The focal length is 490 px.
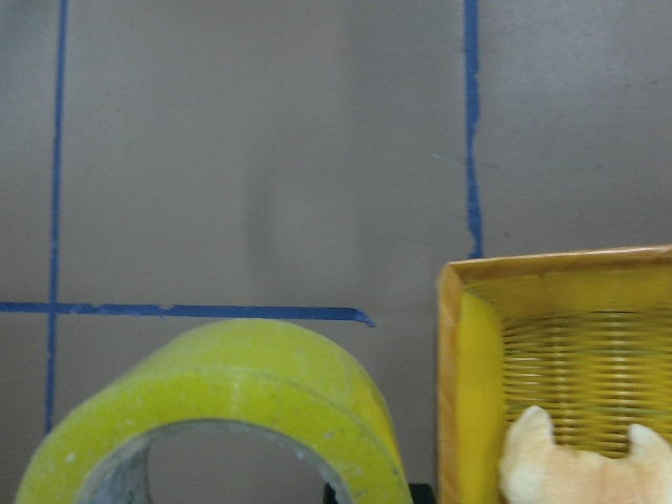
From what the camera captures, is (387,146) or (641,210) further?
(387,146)

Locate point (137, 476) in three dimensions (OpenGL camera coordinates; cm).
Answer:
(-5.2, -5.9, -12.6)

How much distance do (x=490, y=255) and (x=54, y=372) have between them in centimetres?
41.0

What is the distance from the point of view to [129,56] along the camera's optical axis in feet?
1.519

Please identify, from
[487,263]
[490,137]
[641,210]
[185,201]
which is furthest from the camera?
[185,201]

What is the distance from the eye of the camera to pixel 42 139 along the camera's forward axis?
0.489m

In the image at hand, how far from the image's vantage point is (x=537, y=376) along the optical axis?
0.318 meters

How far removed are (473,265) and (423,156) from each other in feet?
0.380

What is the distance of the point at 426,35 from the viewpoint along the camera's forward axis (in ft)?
1.222

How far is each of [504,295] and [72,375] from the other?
0.391 m

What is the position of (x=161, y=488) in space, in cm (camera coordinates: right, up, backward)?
(-14.9, -20.3, -41.2)

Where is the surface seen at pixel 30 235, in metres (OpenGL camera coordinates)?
(-0.305, 0.015, -0.483)

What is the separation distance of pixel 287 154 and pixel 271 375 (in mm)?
313

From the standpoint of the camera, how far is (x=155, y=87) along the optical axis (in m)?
0.450

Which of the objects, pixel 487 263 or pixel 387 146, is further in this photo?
pixel 387 146

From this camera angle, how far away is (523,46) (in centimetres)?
34.9

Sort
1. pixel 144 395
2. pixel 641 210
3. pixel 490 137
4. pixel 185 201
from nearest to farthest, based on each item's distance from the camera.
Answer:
pixel 144 395 → pixel 641 210 → pixel 490 137 → pixel 185 201

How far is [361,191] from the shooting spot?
14.89 inches

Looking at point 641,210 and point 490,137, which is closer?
point 641,210

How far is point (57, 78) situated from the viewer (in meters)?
0.491

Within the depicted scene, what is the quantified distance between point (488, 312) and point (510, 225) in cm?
7.0

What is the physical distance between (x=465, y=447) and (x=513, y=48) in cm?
27.5

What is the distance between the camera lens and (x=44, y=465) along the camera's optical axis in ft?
0.353
